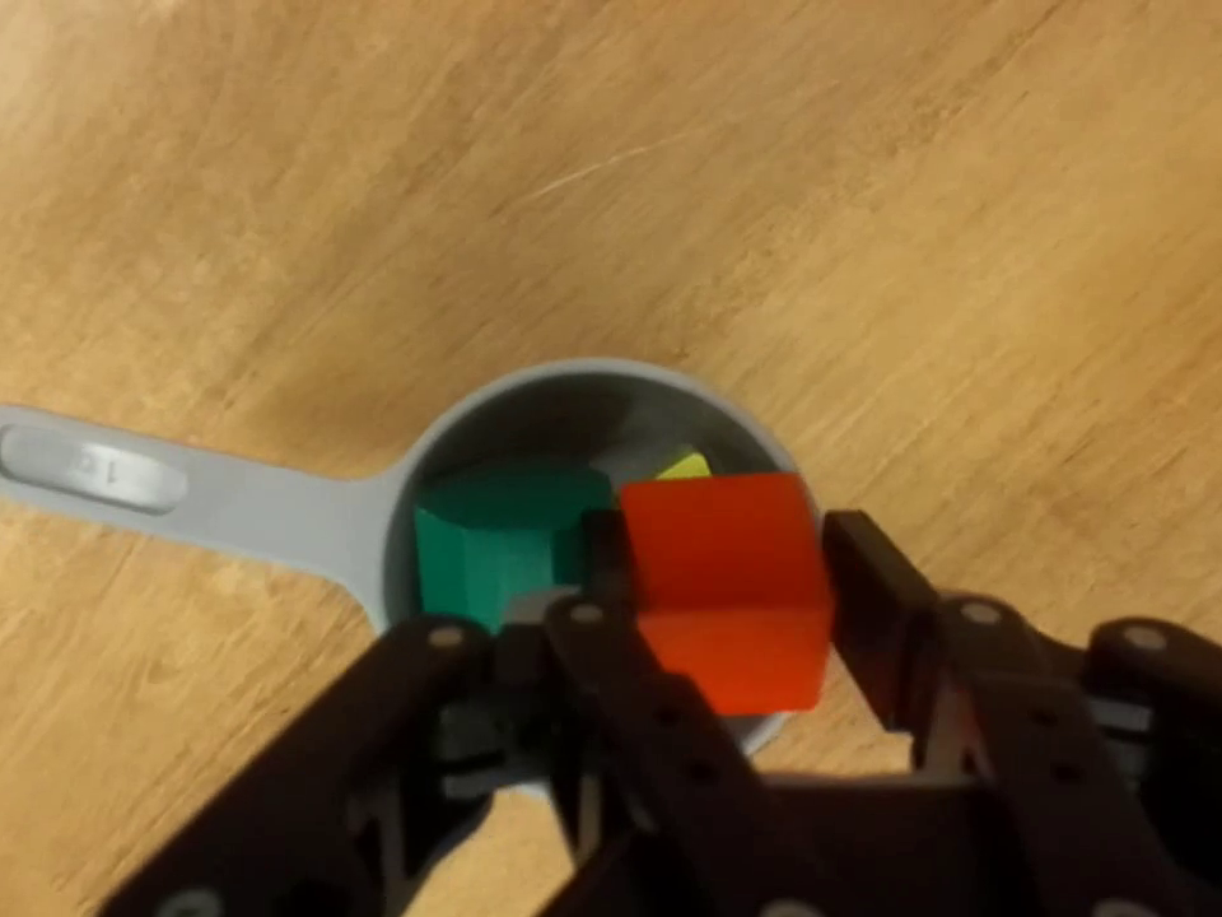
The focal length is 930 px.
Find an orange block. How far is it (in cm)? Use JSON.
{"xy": [733, 594], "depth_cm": 14.8}
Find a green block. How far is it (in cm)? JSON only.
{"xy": [495, 513], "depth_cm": 16.4}
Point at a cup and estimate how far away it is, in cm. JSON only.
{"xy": [213, 501], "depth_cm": 18.1}
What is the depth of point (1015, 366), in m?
0.22
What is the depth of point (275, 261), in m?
0.23
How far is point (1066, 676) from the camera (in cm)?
11.8
